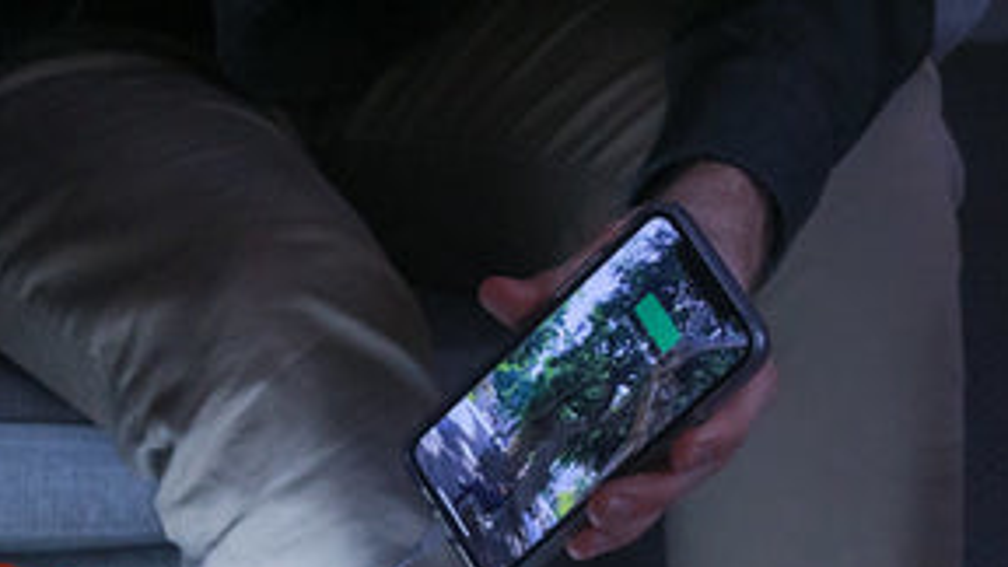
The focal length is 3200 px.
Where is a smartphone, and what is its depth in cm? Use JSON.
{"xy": [586, 397], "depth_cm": 122.7}
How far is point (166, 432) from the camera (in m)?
1.35
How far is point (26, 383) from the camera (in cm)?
149.7
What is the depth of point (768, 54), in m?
1.34
